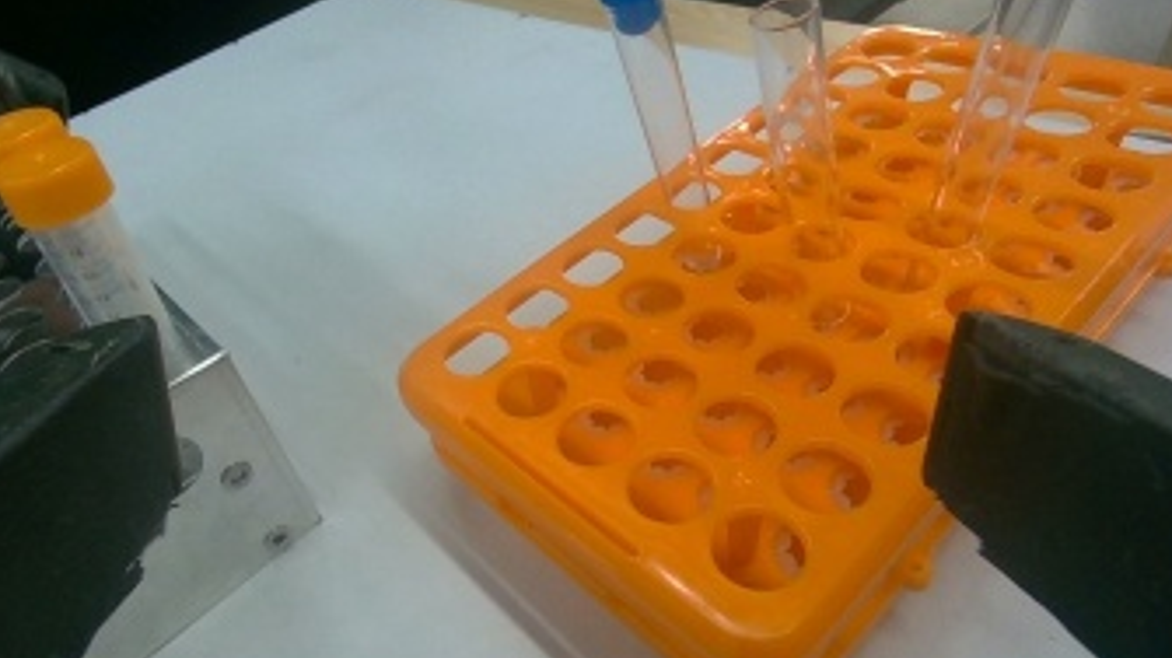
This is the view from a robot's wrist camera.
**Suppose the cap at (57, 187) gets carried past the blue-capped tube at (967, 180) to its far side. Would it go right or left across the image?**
right

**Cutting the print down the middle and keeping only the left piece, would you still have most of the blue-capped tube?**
no

